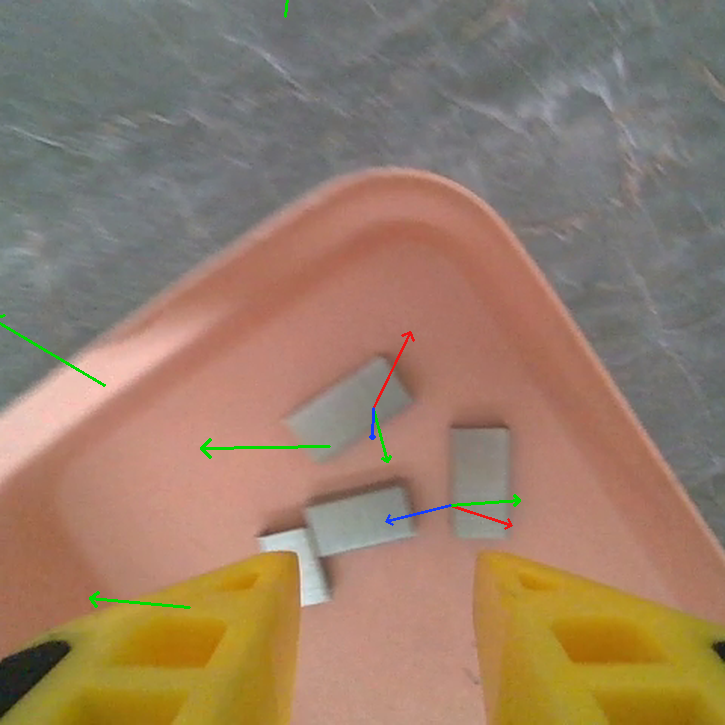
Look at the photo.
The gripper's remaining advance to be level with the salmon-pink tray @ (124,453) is 4.8 centimetres.
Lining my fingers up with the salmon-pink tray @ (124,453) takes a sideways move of 6.3 centimetres to the left.
